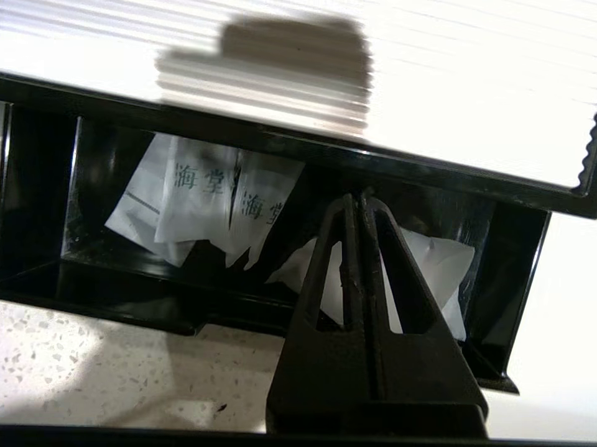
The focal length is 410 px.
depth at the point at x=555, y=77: 133 mm
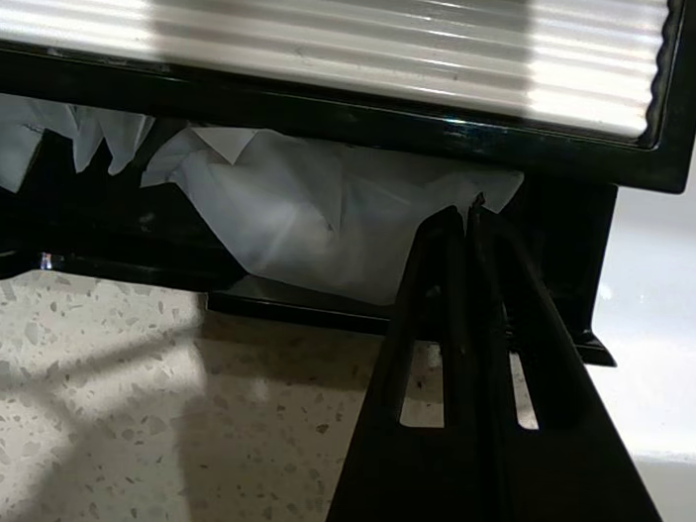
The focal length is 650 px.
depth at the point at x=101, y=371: 201 mm
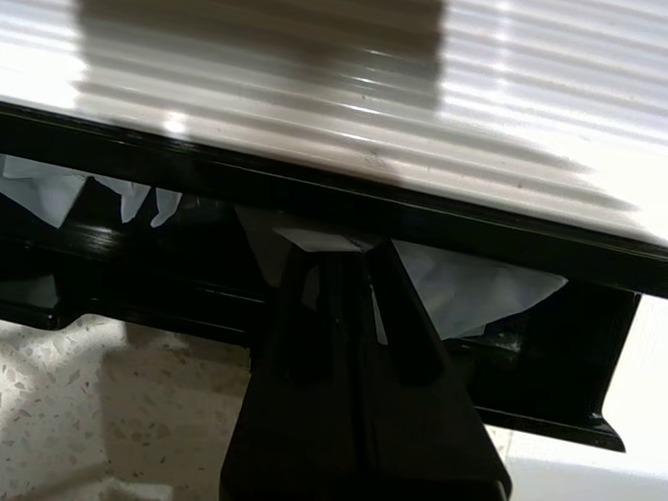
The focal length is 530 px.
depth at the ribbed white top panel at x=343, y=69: 99 mm
